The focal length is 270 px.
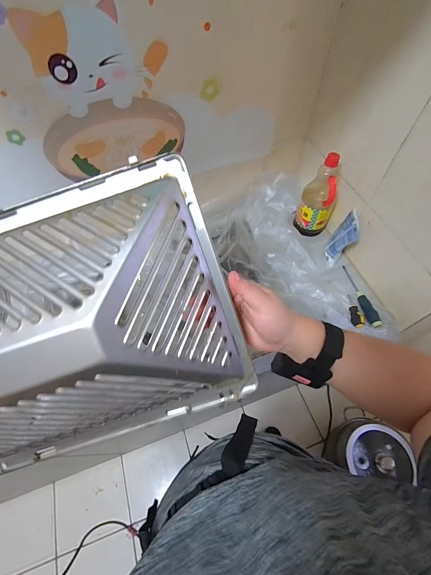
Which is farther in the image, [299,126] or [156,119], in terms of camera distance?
[299,126]

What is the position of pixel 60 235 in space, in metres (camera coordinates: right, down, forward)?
(-0.158, -0.054, 0.277)

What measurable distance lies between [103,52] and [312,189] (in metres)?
0.625

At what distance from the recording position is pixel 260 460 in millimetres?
377

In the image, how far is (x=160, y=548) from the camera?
0.969ft

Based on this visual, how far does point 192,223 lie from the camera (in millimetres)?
297

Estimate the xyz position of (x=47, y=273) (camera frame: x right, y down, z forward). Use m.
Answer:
(-0.162, -0.014, 0.262)

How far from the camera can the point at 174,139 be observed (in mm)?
734

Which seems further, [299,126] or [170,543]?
[299,126]

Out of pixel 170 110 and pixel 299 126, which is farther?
pixel 299 126

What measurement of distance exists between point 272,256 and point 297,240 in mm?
103

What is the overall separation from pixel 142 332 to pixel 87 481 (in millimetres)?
1341

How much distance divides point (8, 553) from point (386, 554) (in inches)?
58.55

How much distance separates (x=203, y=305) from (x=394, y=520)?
0.785 ft

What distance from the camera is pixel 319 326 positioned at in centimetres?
33.2

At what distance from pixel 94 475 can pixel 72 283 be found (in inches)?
53.15

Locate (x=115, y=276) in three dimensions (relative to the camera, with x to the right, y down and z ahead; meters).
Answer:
(-0.095, -0.011, 0.257)

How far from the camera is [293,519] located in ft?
0.804

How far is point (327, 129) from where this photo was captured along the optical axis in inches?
30.64

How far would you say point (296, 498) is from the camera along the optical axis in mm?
265

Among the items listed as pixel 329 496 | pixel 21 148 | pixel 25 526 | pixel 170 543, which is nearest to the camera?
pixel 329 496

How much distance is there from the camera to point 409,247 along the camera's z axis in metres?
0.644

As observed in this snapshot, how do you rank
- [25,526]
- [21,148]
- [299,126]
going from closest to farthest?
[21,148] → [299,126] → [25,526]
